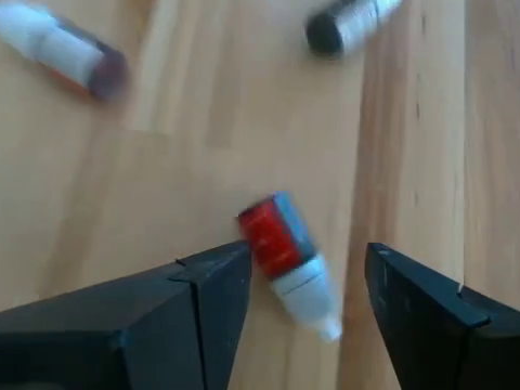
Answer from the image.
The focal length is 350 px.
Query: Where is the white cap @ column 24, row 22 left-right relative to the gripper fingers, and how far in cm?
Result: Left: 9.6 cm.
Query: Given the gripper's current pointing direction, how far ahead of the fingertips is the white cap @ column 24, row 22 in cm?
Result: 3.3 cm.
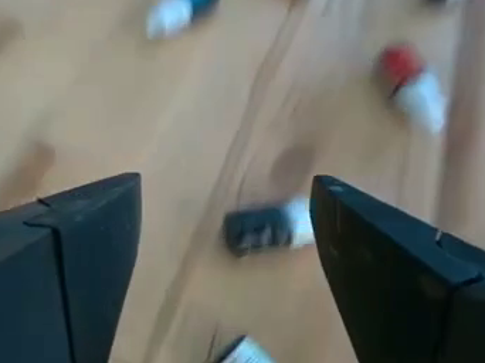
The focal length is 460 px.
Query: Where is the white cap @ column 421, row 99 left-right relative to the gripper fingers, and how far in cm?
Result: Right: 10.2 cm.
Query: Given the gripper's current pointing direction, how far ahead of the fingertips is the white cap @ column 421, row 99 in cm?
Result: 11.6 cm.
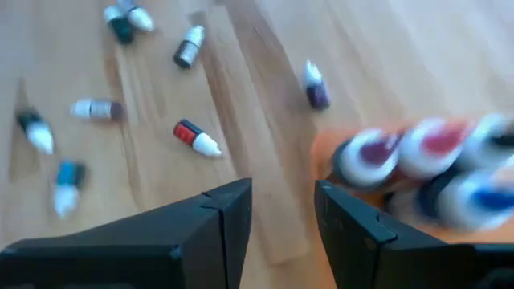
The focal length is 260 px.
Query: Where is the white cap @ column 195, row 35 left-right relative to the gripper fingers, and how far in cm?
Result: Left: 8.2 cm.
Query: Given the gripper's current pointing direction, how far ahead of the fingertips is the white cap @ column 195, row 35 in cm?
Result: 20.1 cm.
